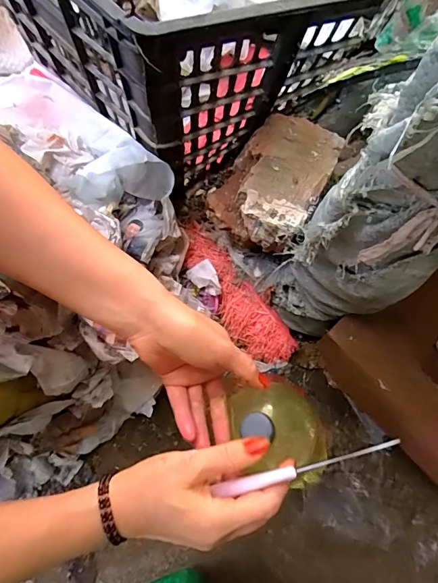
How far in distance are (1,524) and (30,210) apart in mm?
241

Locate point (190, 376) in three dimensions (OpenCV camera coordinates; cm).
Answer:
(-2.8, 8.4, 38.8)

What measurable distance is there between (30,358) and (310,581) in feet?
1.669

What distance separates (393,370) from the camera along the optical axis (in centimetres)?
49.1

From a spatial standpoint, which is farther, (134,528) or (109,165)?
(109,165)

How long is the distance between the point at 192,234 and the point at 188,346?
357 millimetres

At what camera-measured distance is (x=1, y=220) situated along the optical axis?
0.310 meters

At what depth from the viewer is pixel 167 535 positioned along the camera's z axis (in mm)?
305

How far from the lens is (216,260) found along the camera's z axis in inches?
25.65

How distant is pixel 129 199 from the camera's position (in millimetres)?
615

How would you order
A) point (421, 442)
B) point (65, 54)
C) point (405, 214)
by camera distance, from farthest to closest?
point (65, 54)
point (421, 442)
point (405, 214)

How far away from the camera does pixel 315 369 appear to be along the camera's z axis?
0.645m

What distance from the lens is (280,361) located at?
634 millimetres

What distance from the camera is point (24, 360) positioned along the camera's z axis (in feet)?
1.542

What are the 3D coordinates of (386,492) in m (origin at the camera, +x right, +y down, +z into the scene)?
(0.258, 0.309, 0.604)

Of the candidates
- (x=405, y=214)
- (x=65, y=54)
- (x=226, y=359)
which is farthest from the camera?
(x=65, y=54)

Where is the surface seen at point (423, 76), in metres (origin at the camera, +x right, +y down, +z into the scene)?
(0.112, -0.118, 0.216)

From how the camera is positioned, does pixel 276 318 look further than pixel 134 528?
Yes

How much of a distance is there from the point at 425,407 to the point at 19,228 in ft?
1.601

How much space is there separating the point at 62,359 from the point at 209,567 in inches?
14.67

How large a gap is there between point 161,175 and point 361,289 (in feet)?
1.084

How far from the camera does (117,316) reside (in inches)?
13.01
